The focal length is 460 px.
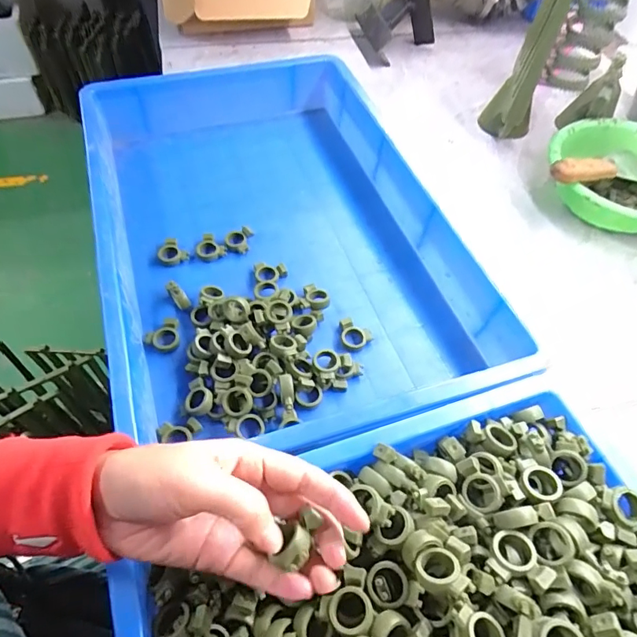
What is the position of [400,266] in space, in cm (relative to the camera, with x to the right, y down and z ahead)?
(9.7, -6.2, 55.3)

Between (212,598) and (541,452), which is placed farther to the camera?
(541,452)

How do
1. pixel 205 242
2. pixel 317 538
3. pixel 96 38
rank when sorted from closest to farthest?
pixel 317 538
pixel 205 242
pixel 96 38

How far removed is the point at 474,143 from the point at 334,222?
11.53 inches

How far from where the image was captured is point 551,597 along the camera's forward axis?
0.933ft

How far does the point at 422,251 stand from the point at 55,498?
1.465 feet

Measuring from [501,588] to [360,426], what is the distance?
0.448ft

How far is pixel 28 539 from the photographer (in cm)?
24.7

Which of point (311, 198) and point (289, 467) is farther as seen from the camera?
point (311, 198)

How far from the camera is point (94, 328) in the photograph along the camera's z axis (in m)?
1.574

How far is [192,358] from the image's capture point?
449mm

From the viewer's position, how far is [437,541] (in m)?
0.294

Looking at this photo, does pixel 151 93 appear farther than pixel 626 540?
Yes

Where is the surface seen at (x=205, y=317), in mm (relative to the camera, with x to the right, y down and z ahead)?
(-122, -1, 483)

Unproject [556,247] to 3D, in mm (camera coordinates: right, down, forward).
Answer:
(300, -90, 592)

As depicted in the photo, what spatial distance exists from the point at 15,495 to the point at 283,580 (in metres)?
0.160

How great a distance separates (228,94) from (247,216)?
20.3cm

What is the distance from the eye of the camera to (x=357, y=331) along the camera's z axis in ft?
1.594

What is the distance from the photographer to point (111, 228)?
48.5 centimetres

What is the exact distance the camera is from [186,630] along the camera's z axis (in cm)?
27.9

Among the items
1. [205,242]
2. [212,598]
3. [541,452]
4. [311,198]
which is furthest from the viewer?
[311,198]

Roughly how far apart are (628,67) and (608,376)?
71.4cm

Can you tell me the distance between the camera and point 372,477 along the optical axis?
334 millimetres
